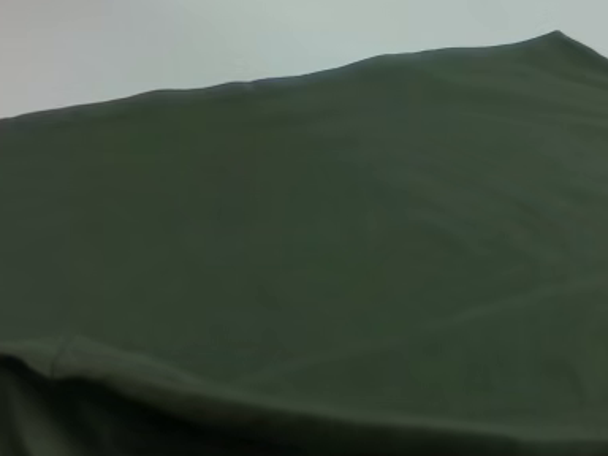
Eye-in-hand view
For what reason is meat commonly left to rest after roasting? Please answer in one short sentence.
Resting helps the meat retain its juices when it is carved.
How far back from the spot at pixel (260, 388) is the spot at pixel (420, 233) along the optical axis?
113 millimetres
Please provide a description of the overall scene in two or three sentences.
A large expanse of dark green fabric fills most of the view, with its upper edge sloping upward towards the right. A plain, pale grey area is visible above it. Along the bottom, the fabric has a curved fold or edge with dark shadow beneath it.
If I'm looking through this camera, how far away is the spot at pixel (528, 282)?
409 millimetres
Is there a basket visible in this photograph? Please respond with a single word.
No
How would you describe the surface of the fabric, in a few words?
Plain, with faint creases
